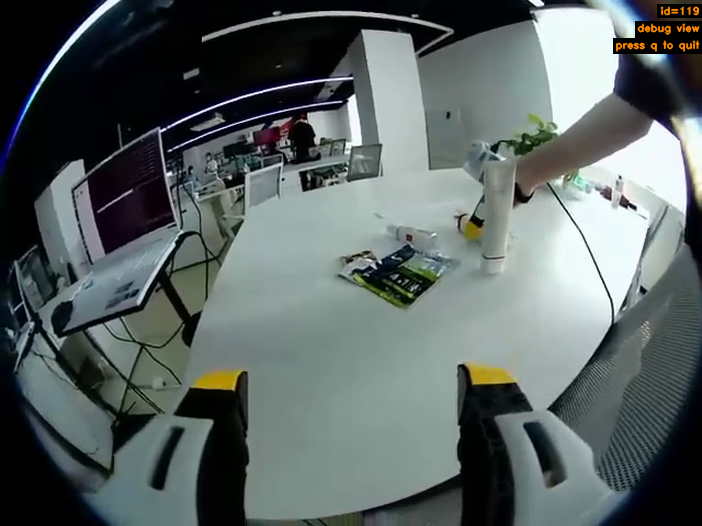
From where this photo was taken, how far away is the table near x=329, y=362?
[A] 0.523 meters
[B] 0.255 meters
[B]
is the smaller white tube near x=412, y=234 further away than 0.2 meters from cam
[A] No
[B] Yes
[B]
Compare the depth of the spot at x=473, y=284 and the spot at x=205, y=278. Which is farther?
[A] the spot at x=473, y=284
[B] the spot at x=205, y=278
[B]
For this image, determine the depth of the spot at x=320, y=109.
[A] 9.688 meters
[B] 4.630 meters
[B]
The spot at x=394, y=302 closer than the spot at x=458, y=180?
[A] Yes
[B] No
[A]
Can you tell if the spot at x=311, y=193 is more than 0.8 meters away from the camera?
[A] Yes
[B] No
[A]
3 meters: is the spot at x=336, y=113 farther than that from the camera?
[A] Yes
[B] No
[A]
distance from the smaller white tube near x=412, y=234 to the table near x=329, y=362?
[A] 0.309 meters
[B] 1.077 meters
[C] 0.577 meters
[A]
